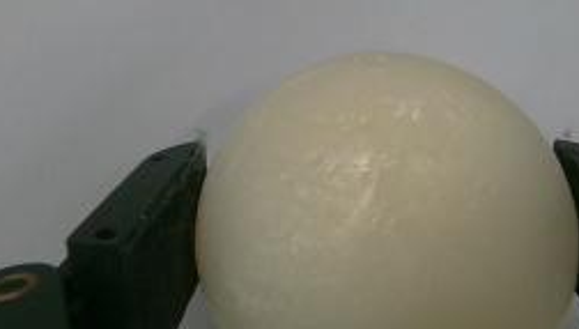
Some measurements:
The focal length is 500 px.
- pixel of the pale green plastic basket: Not in view.
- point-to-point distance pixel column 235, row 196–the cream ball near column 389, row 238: 25 mm.
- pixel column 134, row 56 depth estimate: 134 mm.
